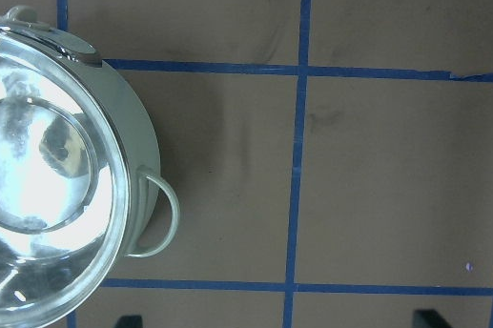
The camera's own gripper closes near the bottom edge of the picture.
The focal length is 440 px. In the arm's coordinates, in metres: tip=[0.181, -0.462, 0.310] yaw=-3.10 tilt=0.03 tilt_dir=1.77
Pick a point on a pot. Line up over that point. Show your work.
Pot: pixel (47, 168)
Going straight down, the gripper lands at: (252, 176)
Error right in the image ≈ -0.189 m
Error up in the image ≈ 0.021 m
Image right, in the arm's axes = (cos(yaw), sin(yaw)) = (cos(-3.10), sin(-3.10)) = (-0.999, -0.042)
Image up, in the arm's axes = (-sin(yaw), cos(yaw)) = (0.042, -0.999)
Move = error right * image right + error up * image up = -0.189 * (-0.999, -0.042) + 0.021 * (0.042, -0.999) = (0.190, -0.013) m
Target = tip + move = (0.181, -0.462) + (0.190, -0.013) = (0.371, -0.475) m
Distance to move = sqrt(0.190^2 + (-0.013)^2) = 0.190 m
Lined up before the move (within 0.02 m)? 0.190 >= 0.02, so no
